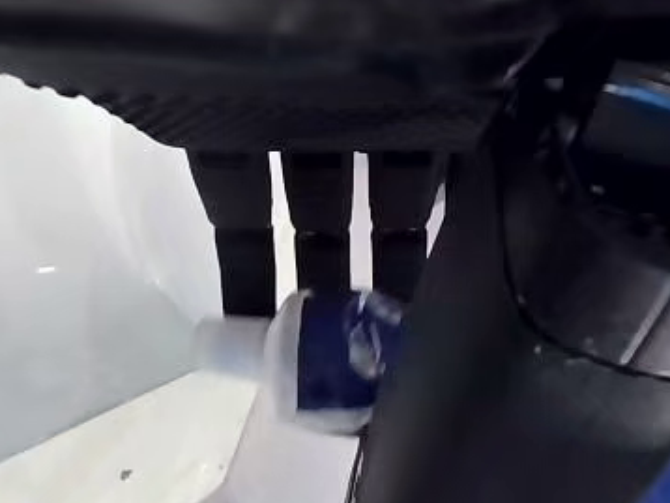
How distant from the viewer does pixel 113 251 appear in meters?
0.427

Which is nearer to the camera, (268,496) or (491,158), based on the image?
(491,158)

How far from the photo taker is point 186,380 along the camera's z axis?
1.313 ft

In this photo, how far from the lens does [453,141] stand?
7.7 centimetres

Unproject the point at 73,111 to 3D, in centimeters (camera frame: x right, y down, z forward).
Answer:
(-16.7, -8.8, 41.1)

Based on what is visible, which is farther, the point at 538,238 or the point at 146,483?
the point at 146,483

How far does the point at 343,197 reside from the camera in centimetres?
13.4

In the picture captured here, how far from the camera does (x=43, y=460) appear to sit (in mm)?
290

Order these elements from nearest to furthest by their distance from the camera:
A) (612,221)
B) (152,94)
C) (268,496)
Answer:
1. (612,221)
2. (152,94)
3. (268,496)

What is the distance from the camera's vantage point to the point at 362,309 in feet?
0.375

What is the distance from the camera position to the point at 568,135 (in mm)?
49

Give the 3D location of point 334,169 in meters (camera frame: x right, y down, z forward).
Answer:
(0.000, -0.017, 0.129)

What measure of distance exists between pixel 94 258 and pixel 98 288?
23 mm

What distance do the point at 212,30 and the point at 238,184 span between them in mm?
72

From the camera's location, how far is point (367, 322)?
0.368 feet

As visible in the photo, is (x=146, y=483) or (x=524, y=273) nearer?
(x=524, y=273)

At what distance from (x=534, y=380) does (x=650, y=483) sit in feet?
0.067

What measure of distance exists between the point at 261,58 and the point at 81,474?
0.335m

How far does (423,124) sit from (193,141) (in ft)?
0.120

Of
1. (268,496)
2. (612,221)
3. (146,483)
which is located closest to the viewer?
(612,221)

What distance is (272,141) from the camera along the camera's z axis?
0.287ft

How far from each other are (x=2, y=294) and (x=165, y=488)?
19.4 centimetres

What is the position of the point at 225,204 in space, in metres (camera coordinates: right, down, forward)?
(-0.023, -0.009, 0.127)
